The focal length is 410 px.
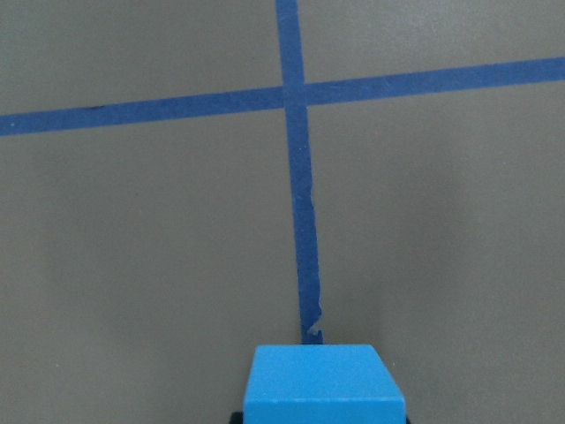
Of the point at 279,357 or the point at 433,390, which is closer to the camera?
the point at 279,357

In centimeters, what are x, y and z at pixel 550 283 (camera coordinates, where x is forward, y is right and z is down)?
(17.5, 11.5, 3.2)

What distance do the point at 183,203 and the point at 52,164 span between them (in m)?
0.067

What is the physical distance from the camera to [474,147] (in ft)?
0.585

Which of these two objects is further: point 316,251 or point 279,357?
point 316,251

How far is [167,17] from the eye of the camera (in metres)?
0.191

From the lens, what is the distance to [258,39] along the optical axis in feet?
0.615

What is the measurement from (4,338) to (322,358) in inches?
6.20

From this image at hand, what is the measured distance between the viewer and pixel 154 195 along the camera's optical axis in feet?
0.627

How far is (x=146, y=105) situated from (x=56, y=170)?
2.12 inches

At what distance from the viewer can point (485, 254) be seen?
0.583 feet

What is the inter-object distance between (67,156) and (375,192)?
14.6 centimetres

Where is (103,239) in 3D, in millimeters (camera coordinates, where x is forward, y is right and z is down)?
(193, -85, 14)

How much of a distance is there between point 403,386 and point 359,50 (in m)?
0.151

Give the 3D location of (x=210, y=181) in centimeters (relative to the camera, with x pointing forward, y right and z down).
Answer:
(18.9, -3.3, -1.3)

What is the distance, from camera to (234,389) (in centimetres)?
18.7

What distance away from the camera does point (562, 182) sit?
175mm

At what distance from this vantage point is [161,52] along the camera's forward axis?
7.53 inches

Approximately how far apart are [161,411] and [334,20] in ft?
0.645

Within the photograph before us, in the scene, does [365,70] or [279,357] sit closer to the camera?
[279,357]

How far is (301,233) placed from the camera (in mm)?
185
